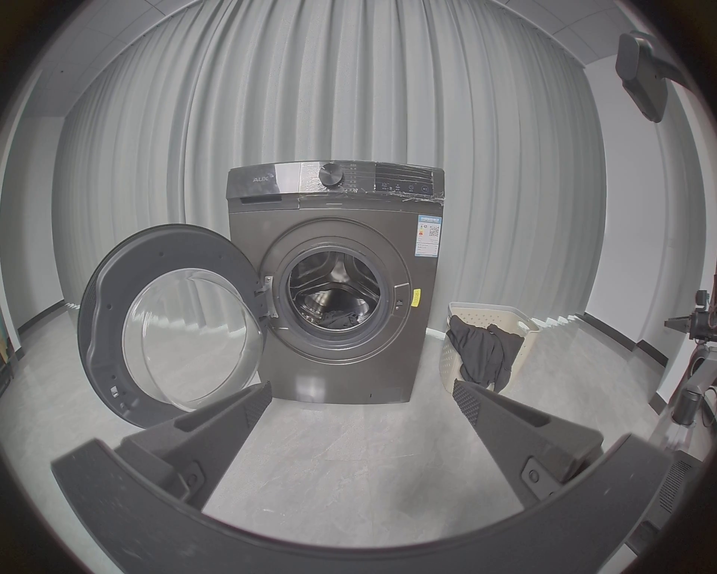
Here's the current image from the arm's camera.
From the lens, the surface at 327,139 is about 86.5cm away.
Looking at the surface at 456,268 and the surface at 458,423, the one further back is the surface at 456,268.
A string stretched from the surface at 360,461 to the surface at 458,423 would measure 40.5cm.
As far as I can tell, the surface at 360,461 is 49.2cm from the camera.
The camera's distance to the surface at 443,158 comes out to 91.9cm.
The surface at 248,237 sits 49.3cm from the camera.
